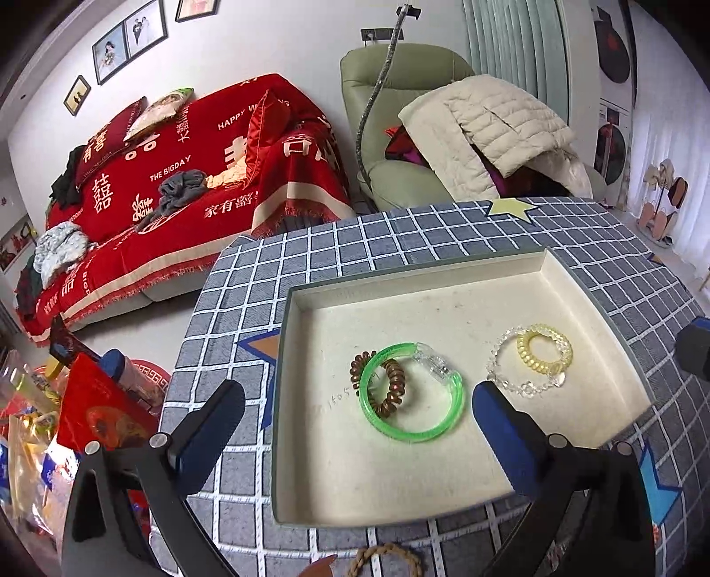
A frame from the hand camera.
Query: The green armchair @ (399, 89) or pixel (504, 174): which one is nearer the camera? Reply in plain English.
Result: Between the green armchair @ (399, 89) and pixel (504, 174), the one more in the foreground is pixel (504, 174).
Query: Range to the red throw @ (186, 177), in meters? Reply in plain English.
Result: Relative to the camera, the red throw @ (186, 177) sits at a depth of 1.052 meters.
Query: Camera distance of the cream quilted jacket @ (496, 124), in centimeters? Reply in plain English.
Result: The cream quilted jacket @ (496, 124) sits 50.4 centimeters from the camera.
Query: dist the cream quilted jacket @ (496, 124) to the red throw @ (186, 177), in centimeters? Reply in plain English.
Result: In the real scene, the cream quilted jacket @ (496, 124) and the red throw @ (186, 177) are separated by 131.9 centimeters, point to point.
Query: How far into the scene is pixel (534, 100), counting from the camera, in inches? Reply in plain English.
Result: The distance from the camera to pixel (534, 100) is 21.1 inches.
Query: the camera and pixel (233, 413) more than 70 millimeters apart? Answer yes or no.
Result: yes
